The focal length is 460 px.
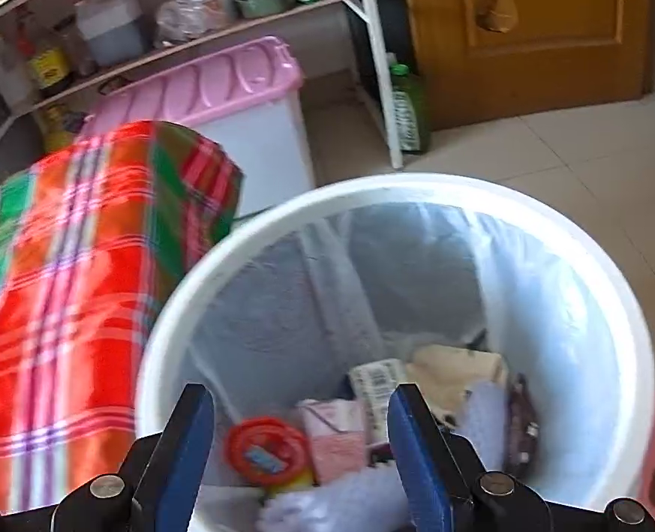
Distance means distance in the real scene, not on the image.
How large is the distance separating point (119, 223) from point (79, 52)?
1039 mm

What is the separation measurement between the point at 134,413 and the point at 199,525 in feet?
0.251

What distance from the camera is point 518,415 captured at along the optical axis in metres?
0.249

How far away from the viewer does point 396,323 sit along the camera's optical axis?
1.119 feet

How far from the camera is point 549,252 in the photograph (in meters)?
0.235

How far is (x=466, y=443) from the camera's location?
9.1 centimetres

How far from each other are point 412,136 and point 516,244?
0.904 meters

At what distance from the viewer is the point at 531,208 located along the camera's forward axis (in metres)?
0.240

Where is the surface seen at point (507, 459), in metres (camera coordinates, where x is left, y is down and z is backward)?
(-0.099, 0.103, -0.220)

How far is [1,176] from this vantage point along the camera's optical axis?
0.993 metres

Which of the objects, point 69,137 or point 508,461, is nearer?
point 508,461

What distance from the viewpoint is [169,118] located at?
34.51 inches

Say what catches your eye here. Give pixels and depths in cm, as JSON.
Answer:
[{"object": "brown wrapper", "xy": [524, 430], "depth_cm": 23.4}, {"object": "pink carton", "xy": [335, 437], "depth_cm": 26.0}, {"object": "white trash bin", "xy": [561, 229], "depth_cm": 22.4}, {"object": "red lid", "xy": [267, 450], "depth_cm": 24.4}]

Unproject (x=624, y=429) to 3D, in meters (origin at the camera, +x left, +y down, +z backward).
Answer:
(-0.119, 0.063, -0.147)

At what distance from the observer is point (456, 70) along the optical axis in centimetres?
108.4

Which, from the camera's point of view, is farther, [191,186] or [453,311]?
[191,186]

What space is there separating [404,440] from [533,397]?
0.194 metres

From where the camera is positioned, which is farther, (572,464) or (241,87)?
(241,87)
